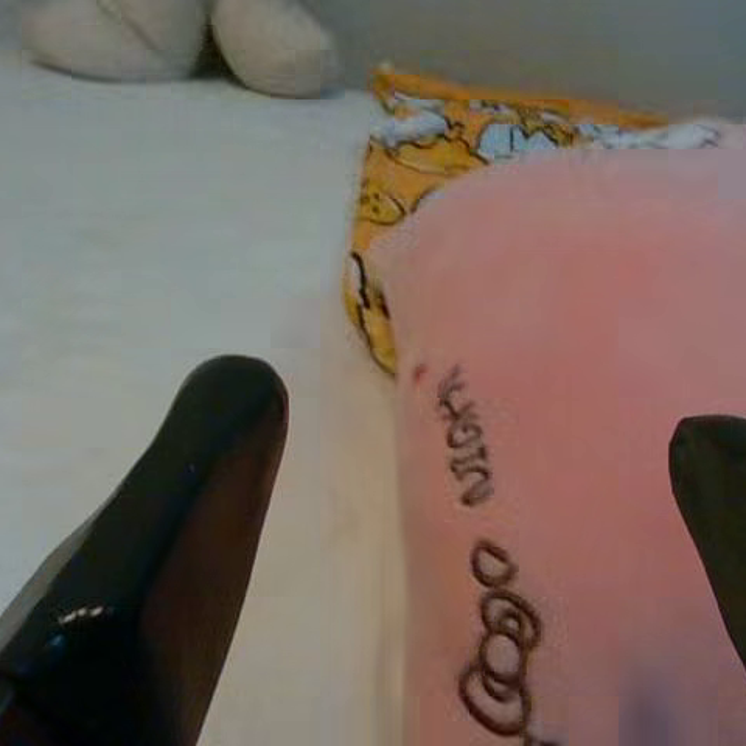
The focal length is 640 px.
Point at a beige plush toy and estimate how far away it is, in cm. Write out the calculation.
Pixel: (275, 47)
Edges: (27, 48), (334, 48)
Size in pixels = 334 - 27 = 307 px
Real size ≈ 46.2 cm
Depth = focal length · real size / size in pixels = 640 · 46.2 / 307 = 96.3 cm
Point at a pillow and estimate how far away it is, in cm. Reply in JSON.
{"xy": [586, 302], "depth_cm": 22.9}
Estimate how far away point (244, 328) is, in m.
0.445
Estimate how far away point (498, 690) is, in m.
0.163
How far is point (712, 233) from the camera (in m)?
0.242
